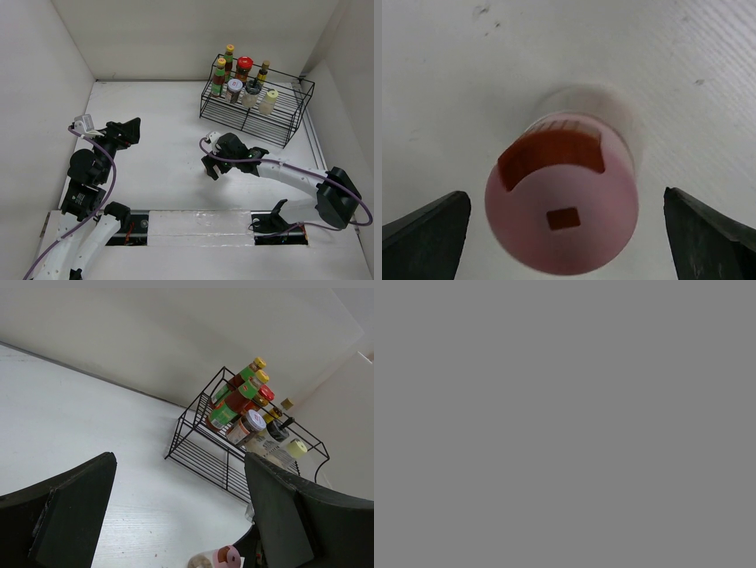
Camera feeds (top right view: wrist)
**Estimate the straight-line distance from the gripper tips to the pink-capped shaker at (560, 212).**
Around 44 mm to the pink-capped shaker at (560, 212).

